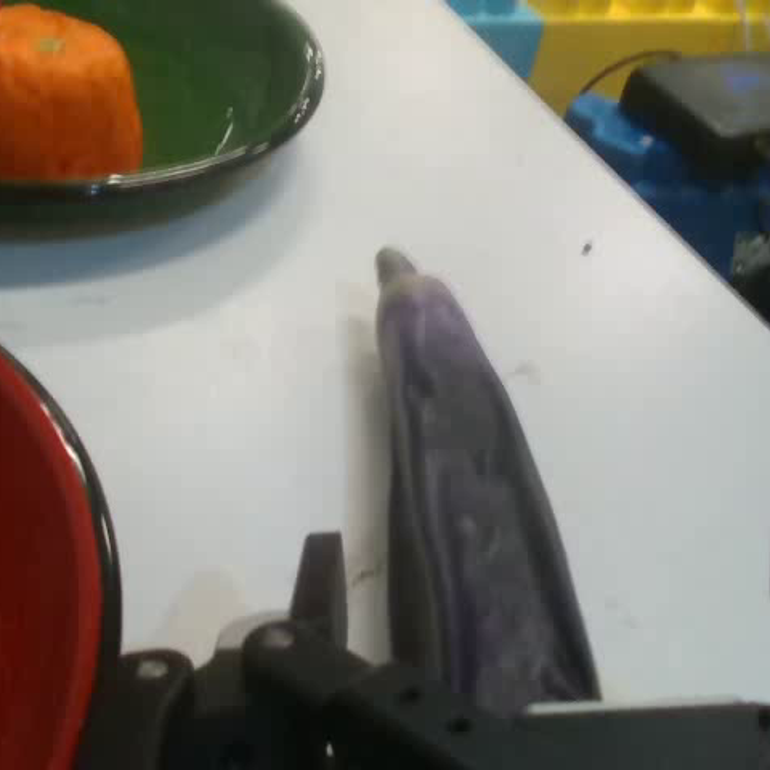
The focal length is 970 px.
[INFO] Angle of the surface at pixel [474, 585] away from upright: 84 degrees
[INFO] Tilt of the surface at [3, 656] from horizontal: 31 degrees
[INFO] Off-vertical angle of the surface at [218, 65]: 58 degrees
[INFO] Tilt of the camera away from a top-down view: 48 degrees
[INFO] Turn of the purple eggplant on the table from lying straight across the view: 83 degrees
